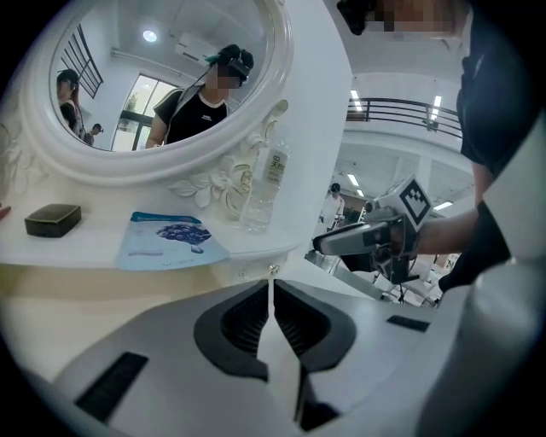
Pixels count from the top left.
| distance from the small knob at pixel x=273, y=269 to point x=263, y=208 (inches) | 4.8 |
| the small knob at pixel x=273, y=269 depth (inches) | 9.7 |
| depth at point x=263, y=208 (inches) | 9.9 |
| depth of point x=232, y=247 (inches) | 7.1 |
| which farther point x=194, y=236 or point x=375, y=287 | point x=375, y=287 |
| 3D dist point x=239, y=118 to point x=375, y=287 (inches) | 114.0 |
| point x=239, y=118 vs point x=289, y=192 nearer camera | point x=239, y=118 |
